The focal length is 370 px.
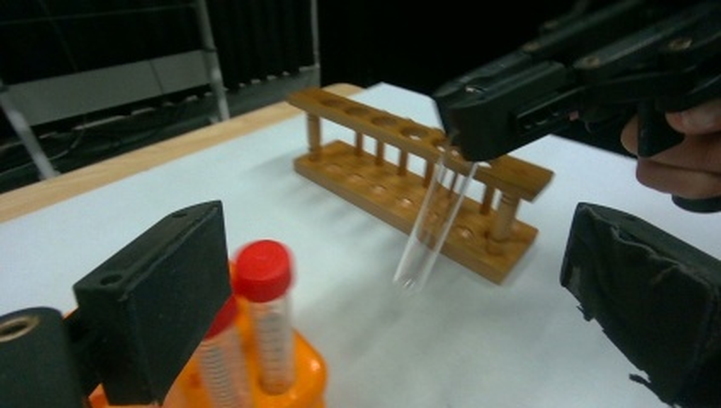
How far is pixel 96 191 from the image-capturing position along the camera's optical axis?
36.6 centimetres

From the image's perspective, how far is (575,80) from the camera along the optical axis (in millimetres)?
124

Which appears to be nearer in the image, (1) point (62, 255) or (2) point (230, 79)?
(1) point (62, 255)

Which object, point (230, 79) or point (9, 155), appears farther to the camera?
point (230, 79)

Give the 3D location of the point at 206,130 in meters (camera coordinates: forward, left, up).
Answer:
(0.529, 0.221, 0.108)

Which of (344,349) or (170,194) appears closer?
(344,349)

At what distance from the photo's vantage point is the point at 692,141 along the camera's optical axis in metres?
0.15

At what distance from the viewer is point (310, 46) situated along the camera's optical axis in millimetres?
2554

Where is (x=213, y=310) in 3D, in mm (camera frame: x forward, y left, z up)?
(83, 33, -24)

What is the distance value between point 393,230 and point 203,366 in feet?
0.73

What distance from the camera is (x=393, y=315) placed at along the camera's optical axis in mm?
255

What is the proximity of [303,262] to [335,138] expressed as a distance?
0.22 m

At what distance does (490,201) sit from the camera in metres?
0.32

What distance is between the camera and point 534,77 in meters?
0.12

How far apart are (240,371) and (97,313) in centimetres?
9.2

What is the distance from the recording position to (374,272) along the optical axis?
28.7 centimetres

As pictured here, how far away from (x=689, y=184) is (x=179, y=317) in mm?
198
